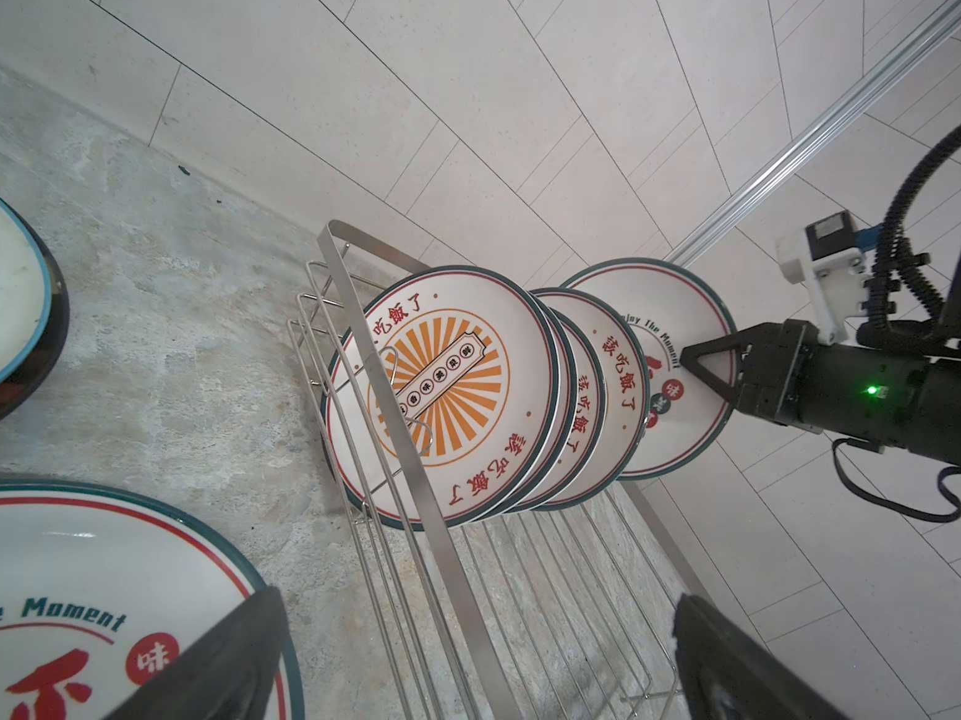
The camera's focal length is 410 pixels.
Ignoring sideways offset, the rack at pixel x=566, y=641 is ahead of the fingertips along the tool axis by 17.4 centimeters.
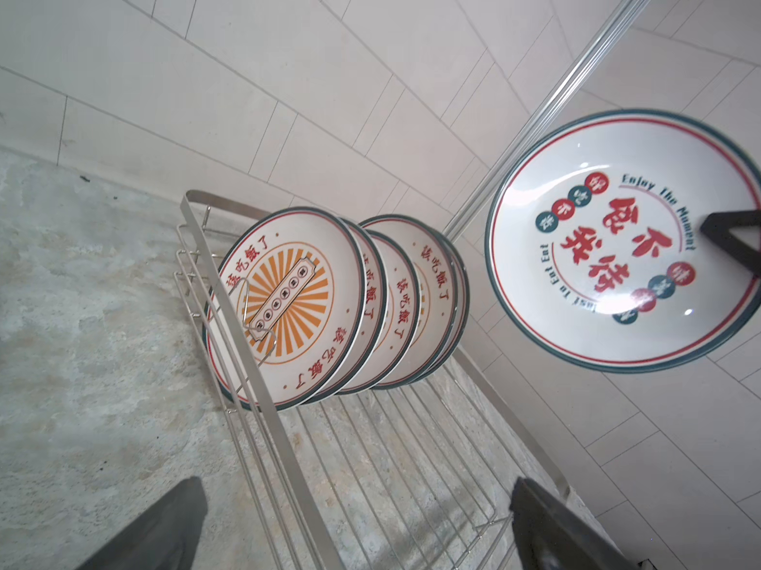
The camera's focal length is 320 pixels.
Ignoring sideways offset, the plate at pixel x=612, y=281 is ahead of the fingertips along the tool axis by 18.9 centimeters.
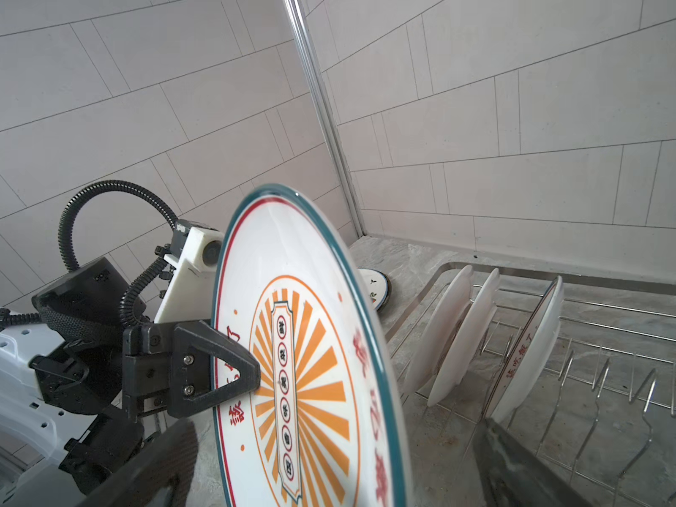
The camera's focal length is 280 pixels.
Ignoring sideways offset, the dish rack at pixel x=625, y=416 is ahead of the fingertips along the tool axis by 15.3 centimeters.
